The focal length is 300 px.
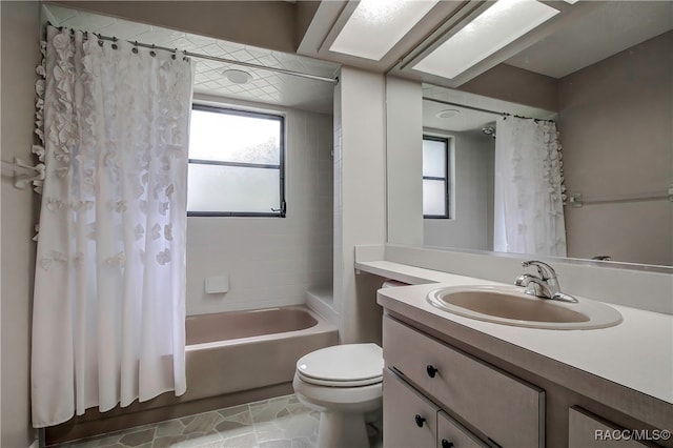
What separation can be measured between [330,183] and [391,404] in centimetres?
212

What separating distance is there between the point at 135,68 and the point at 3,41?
51 cm

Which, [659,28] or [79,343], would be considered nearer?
[659,28]

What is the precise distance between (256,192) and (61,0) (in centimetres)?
157

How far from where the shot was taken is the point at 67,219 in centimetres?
144

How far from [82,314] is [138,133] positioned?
97 cm

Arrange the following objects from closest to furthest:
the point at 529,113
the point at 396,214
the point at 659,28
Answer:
the point at 659,28 < the point at 529,113 < the point at 396,214

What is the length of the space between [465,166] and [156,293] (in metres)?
1.90

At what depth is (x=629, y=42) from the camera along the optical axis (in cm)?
100

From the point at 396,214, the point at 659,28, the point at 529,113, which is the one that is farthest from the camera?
the point at 396,214

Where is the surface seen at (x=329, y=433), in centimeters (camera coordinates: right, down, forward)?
(-3, 97, 137)

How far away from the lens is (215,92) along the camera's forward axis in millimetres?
2361

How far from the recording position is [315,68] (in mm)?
2064

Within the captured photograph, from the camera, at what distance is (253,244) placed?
2.56m

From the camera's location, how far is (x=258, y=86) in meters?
2.27

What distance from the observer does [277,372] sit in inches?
73.3

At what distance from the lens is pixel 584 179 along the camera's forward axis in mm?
1131

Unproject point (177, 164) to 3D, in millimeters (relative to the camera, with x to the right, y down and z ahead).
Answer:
(-910, -339, 1685)

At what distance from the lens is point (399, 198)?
204 cm

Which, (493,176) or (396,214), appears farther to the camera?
(396,214)

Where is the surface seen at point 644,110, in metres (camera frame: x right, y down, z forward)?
(1.01, -0.37, 0.97)

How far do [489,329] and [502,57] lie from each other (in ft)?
4.66

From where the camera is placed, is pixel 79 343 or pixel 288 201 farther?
pixel 288 201
